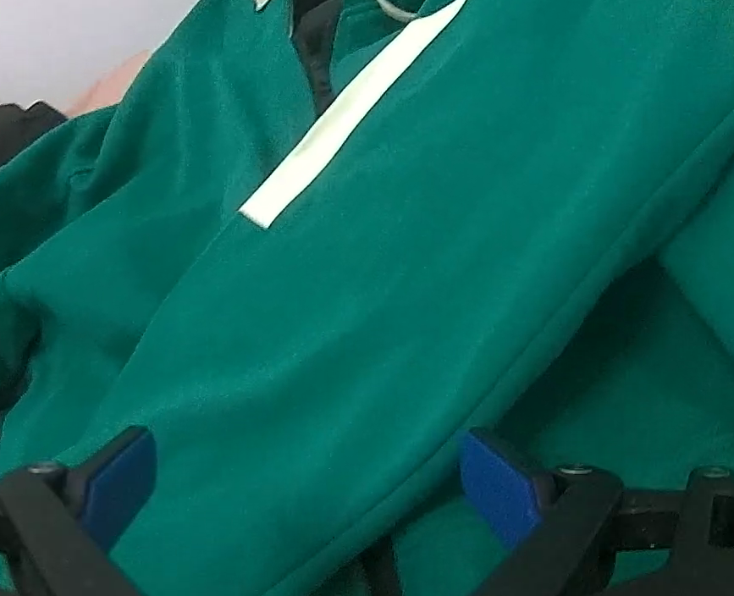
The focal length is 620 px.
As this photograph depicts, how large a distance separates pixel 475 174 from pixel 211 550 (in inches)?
6.58

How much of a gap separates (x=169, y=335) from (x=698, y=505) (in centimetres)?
24.5

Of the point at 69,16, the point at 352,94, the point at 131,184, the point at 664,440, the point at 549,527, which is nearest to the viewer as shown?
the point at 549,527

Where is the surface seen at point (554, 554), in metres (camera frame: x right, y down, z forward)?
(0.024, 0.032, 0.072)

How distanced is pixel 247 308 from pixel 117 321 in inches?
3.54

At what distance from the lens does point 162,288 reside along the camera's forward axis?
31.8cm

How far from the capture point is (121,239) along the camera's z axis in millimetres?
341

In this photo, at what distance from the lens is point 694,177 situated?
17.4 cm

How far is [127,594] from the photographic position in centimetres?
6.0

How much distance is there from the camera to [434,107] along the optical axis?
0.268 m

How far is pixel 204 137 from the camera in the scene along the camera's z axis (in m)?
0.386

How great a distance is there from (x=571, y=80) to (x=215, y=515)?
0.691 feet

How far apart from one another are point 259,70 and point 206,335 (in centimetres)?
20.5

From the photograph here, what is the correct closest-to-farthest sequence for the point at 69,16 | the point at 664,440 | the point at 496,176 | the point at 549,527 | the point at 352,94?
1. the point at 549,527
2. the point at 664,440
3. the point at 496,176
4. the point at 352,94
5. the point at 69,16

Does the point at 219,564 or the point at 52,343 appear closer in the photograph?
the point at 219,564

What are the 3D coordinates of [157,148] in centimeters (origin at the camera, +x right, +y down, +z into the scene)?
(-14.6, -10.6, 42.1)

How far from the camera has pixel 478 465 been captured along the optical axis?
0.408 ft

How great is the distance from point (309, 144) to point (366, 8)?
123mm

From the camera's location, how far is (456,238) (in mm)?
226

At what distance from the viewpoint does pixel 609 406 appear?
18.1cm

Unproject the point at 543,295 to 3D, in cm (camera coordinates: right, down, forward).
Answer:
(5.1, -0.1, 17.7)

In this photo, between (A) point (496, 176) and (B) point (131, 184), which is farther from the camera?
(B) point (131, 184)

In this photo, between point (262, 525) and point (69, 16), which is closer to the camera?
point (262, 525)
